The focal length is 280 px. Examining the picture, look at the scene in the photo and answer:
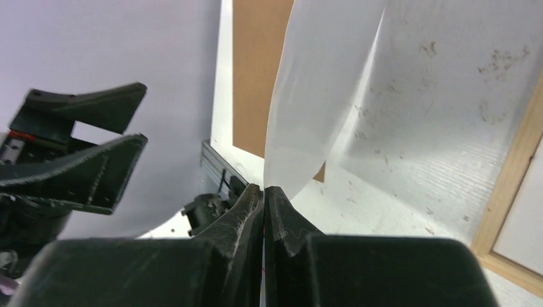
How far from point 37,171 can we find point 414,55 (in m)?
0.391

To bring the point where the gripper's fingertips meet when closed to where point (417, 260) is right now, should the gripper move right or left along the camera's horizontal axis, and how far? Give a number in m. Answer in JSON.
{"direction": "right", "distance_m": 0.020}

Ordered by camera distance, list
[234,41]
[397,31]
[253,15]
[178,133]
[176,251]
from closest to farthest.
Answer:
1. [176,251]
2. [397,31]
3. [253,15]
4. [234,41]
5. [178,133]

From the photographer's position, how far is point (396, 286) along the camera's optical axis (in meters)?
0.030

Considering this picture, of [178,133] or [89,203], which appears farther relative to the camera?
[178,133]

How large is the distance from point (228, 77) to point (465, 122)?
51.8 centimetres

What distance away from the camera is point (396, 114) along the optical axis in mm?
344

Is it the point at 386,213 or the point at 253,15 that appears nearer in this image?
the point at 386,213

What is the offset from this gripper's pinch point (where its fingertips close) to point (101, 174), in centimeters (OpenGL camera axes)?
(-14.9, -0.1, -10.1)

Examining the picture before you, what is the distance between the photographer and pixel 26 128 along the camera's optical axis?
0.279 meters

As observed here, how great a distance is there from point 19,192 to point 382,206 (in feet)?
1.283

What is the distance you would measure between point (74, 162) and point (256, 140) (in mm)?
403

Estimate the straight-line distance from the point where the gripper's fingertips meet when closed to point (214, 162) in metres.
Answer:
0.665

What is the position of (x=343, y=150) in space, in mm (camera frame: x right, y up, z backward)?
(111, 4, -418)

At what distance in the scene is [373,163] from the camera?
0.379 meters

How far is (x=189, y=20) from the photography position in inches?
26.15

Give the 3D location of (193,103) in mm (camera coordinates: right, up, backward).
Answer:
(-210, 137, -764)

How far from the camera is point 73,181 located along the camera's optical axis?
9.58 inches

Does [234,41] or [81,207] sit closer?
[81,207]

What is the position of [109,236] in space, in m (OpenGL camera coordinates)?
(-0.461, -0.242, -0.793)

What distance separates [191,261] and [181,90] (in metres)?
0.753

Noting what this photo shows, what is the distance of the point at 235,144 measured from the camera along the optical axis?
2.257ft

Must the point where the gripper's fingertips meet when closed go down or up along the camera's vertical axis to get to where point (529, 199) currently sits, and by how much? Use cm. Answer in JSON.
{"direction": "down", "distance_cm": 2.4}

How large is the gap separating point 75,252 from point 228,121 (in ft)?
2.233

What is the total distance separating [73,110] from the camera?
0.999 feet

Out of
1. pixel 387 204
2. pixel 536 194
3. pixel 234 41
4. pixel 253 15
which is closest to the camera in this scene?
pixel 536 194

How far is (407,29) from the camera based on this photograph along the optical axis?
1.044 feet
